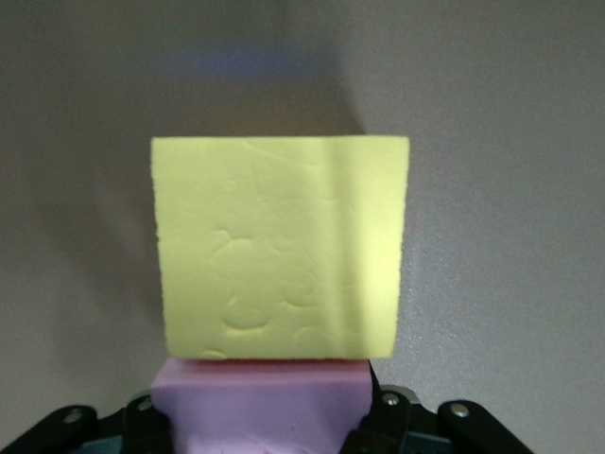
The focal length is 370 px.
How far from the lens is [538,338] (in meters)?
0.16

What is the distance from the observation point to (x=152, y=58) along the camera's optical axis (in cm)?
14.0

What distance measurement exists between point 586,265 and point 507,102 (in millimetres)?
75

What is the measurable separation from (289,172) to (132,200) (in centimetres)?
9.1

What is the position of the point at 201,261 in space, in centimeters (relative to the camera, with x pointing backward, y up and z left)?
(-9.3, -0.8, 2.6)

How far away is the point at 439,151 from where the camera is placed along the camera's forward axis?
14.3 centimetres

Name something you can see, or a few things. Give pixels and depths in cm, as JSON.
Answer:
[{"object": "pink block", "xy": [261, 408], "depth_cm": 9.9}]

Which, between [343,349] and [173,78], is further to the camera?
[173,78]

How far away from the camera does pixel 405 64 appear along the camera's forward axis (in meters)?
0.14

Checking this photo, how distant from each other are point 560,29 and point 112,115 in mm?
173

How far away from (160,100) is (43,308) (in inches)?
4.17

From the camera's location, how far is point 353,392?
98mm

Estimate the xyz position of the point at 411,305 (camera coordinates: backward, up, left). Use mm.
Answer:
(-155, -33, -45)

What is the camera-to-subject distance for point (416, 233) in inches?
5.88

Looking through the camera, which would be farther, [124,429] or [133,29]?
[133,29]

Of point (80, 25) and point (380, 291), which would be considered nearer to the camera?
point (380, 291)

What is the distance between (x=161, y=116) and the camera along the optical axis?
0.14 meters

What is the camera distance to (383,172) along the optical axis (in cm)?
8.8
